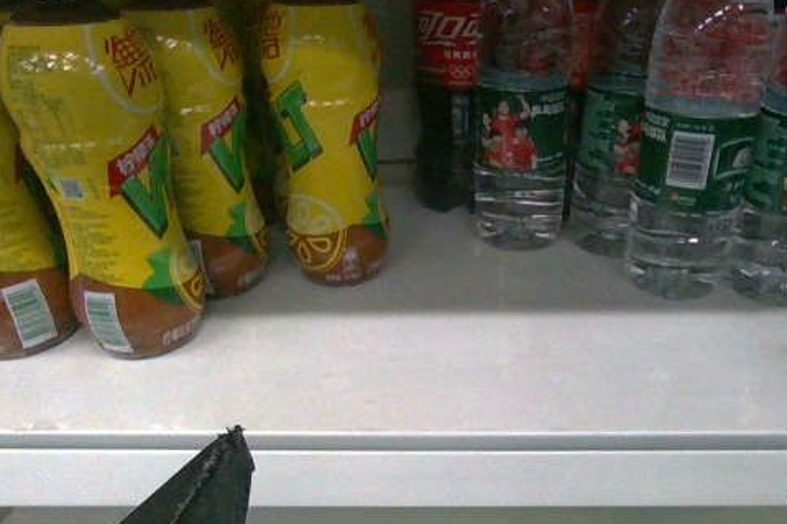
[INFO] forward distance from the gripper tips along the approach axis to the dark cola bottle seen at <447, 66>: 0.414 m
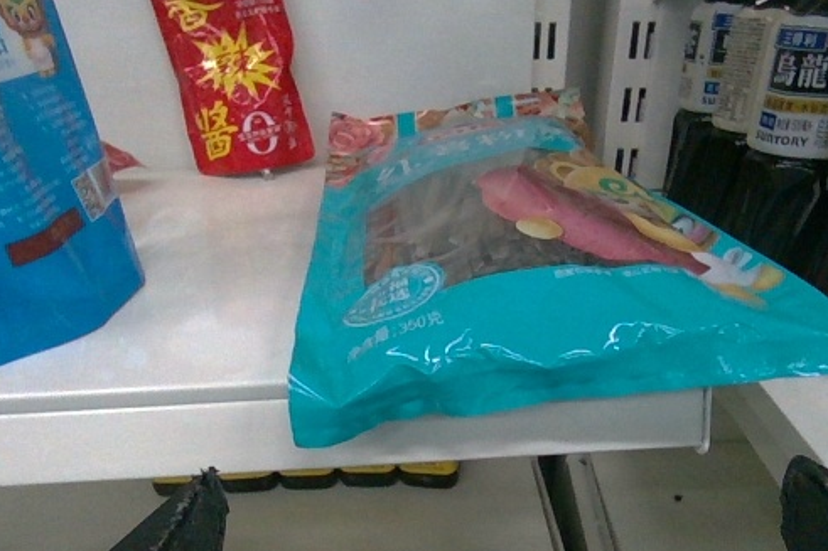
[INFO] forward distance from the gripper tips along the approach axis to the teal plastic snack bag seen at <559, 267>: 0.163 m
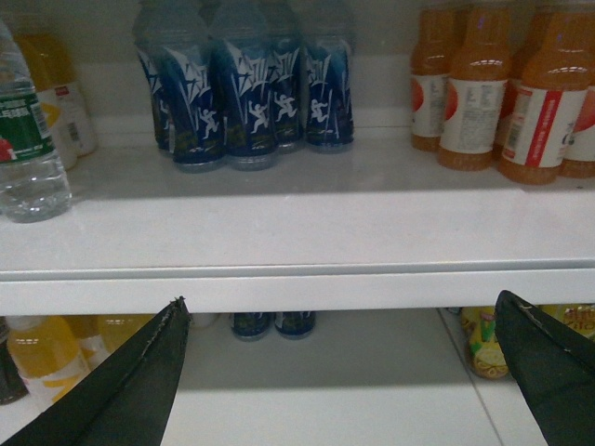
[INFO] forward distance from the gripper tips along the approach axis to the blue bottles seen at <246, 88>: 0.369 m
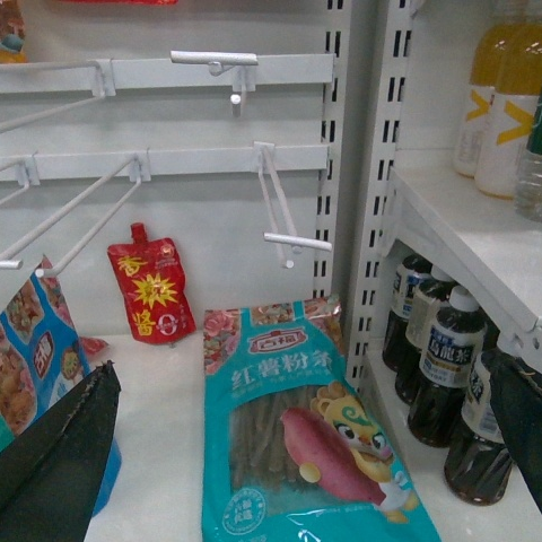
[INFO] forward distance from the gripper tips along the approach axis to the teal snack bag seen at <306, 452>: 0.214 m
